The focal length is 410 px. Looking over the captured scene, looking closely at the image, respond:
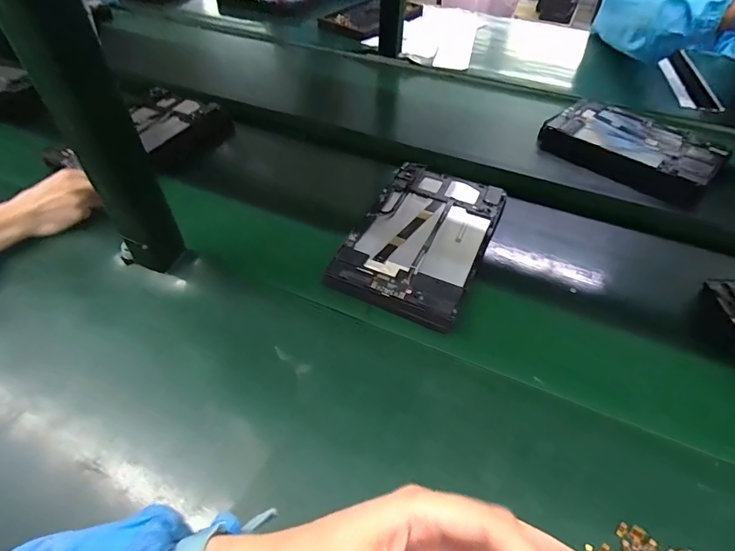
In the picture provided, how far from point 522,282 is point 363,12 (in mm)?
772

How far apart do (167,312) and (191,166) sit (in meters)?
0.34

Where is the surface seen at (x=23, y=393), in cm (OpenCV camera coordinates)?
(-33.9, 11.6, 40.8)

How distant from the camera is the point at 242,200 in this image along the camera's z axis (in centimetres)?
88.3

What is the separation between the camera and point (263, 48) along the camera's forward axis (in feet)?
3.84

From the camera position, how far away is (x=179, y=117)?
687 mm

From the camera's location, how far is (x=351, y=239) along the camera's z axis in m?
0.49

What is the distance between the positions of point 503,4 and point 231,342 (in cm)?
258.1

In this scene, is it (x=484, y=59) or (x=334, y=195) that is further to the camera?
(x=334, y=195)

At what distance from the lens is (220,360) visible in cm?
41.4

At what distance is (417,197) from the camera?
55.0 cm

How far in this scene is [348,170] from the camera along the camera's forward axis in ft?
3.76

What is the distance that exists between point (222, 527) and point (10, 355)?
1.209ft

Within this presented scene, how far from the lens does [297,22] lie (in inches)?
44.36

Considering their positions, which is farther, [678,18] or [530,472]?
[678,18]

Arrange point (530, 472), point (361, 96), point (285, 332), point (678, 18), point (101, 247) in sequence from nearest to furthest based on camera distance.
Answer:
point (530, 472), point (285, 332), point (101, 247), point (678, 18), point (361, 96)

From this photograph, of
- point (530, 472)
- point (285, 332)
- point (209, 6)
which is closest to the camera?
point (530, 472)

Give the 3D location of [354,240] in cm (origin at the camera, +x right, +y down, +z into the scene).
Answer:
(-1.6, -4.2, 48.8)

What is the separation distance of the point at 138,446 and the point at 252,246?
63.9cm

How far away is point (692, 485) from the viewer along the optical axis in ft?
1.10

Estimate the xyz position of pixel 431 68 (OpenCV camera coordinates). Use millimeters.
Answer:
(129, -419, 838)

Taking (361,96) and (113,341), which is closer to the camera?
(113,341)

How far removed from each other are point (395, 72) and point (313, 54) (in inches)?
19.59
